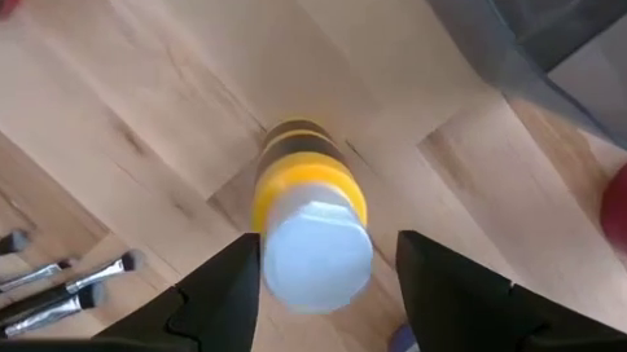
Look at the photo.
Input: Need depth of the white cap at (314, 246) from the camera. Tell me briefly.
Output: Maybe 3.9 in.
Input: Depth of the point at (60, 67) from the viewer? Tell me briefly.
Output: Depth: 6.8 in.
Input: Can you tell me whether the point at (509, 58) or the point at (377, 256) is closer to the camera? Tell me briefly.
Output: The point at (509, 58) is closer to the camera.
Input: Which one is more distant from the lens: the point at (526, 281) or the point at (340, 9)? Tell me briefly.
Output: It would be the point at (526, 281).
Input: Which lies at a shorter distance from the camera: the point at (394, 22) or the point at (329, 350)? Tell me briefly.
Output: the point at (394, 22)
Input: distance the point at (340, 9) and the white cap at (314, 246)
Tell me briefly.
Output: Around 4.6 in.
